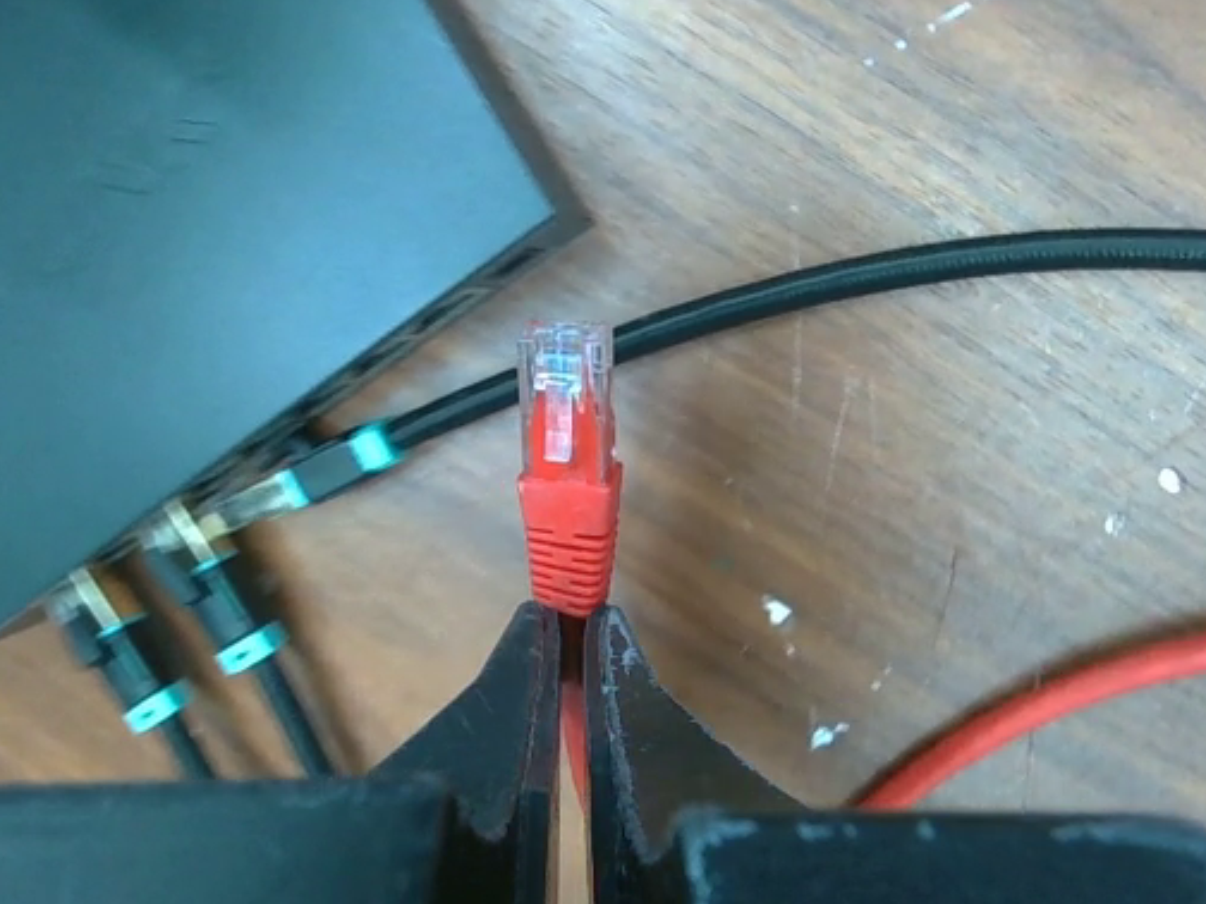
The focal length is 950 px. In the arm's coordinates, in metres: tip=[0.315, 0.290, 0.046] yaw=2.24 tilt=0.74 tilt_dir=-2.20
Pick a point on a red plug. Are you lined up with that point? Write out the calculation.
Red plug: at (570, 479)
Spot straight below the gripper: (615, 574)
Gap right in the picture: about 0.005 m (as if seen from straight overhead; perspective puts the point's pixel left of the landing spot)
Gap up in the picture: about 0.025 m
Picture right, in the arm's axes = (cos(yaw), sin(yaw)) = (cos(2.24), sin(2.24)) = (-0.620, 0.784)
Picture up, in the arm's axes = (-sin(yaw), cos(yaw)) = (-0.784, -0.620)
Move = gap right * picture right + gap up * picture up = 0.005 * (-0.620, 0.784) + 0.025 * (-0.784, -0.620) = (-0.023, -0.012) m
Target = tip + move = (0.315, 0.290) + (-0.023, -0.012) = (0.292, 0.278) m
Length of the move = sqrt((-0.023)^2 + (-0.012)^2) = 0.026 m
Lined up (within 0.02 m)? 0.026 >= 0.02, so no
